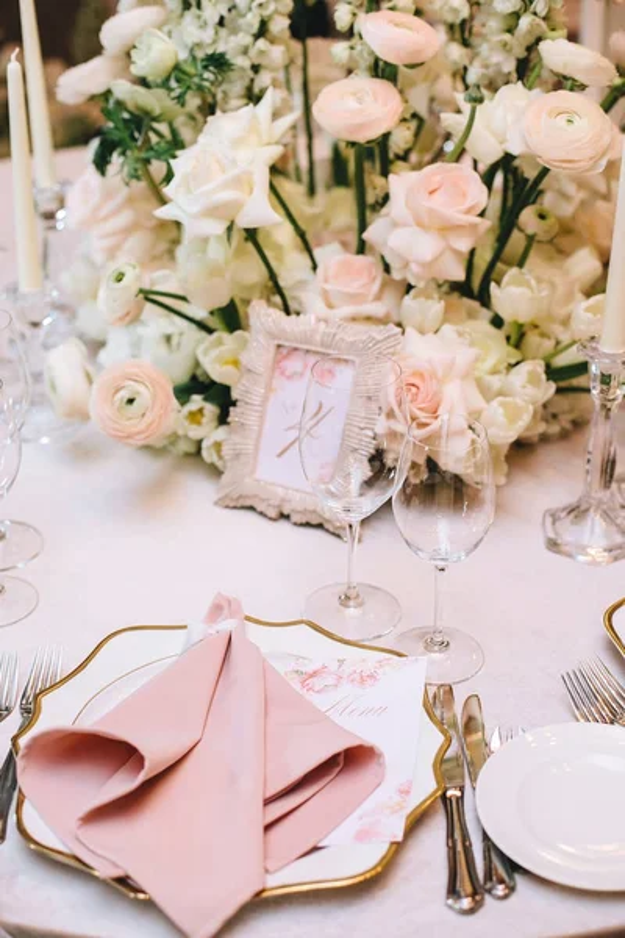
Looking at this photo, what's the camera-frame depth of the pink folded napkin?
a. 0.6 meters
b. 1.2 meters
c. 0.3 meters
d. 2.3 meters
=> b
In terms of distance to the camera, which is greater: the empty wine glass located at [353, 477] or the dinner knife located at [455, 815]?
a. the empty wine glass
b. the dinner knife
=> a
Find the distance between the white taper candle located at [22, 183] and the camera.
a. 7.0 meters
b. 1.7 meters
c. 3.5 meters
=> b
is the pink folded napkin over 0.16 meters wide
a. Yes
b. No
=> a
